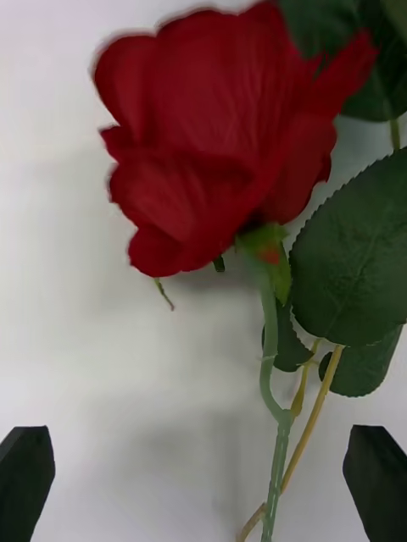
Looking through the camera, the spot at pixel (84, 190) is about 0.139m away.
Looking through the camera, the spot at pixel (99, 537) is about 0.173m away.
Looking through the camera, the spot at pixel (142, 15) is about 0.129m away.
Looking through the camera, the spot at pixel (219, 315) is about 0.156m away.
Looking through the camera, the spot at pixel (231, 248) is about 0.151m away.
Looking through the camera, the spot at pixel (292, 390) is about 0.169m away.
